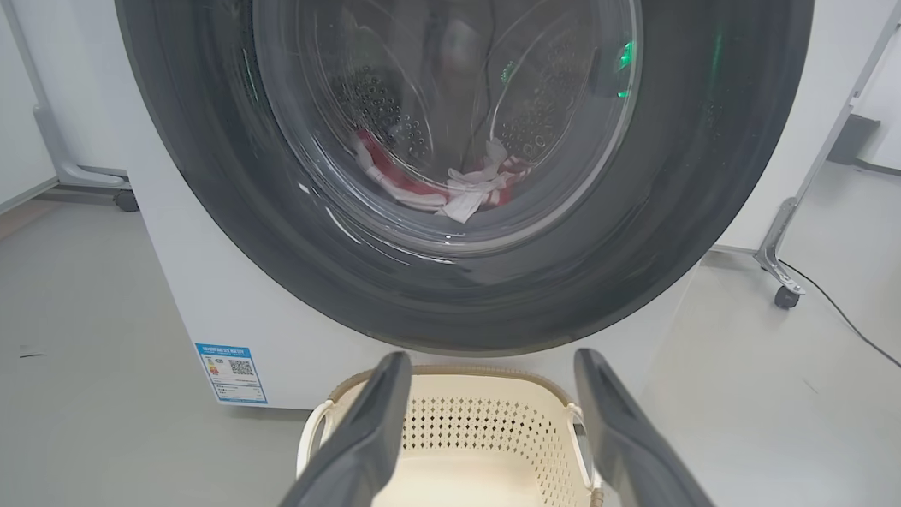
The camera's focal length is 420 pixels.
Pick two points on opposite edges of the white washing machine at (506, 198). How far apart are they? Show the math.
Actual size: about 49.6 cm
Opposite edges: (137, 198), (745, 198)
Size in the image = 745 - 137 = 608 px
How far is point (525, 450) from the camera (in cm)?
48.3
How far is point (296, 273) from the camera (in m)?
0.376
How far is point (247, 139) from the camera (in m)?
0.332
